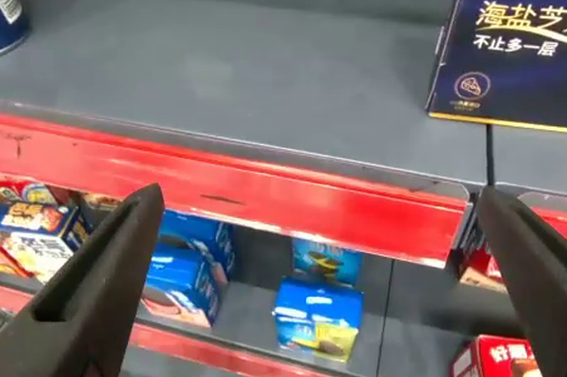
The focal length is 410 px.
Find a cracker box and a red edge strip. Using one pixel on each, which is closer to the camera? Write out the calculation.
Cracker box: at (316, 307), depth ≈ 45.0 cm
Red edge strip: at (294, 376), depth ≈ 54.3 cm
Comparison: 45.0 < 54.3
Answer: cracker box
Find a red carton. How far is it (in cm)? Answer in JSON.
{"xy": [494, 373], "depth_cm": 42.6}
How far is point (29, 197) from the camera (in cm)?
59.1
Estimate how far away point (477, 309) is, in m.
0.56
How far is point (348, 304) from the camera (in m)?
0.45
